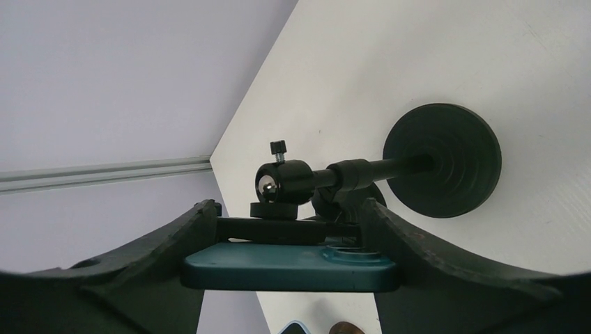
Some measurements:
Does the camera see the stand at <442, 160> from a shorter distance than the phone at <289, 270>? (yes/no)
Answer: No.
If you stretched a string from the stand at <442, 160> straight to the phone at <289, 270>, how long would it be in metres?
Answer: ~0.245 m.
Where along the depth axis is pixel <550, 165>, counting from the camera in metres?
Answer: ~0.233 m.
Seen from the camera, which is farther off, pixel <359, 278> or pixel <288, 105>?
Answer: Pixel <288, 105>.
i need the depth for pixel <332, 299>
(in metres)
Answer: ~0.450 m.
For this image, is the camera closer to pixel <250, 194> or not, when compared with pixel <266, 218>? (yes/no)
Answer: No.
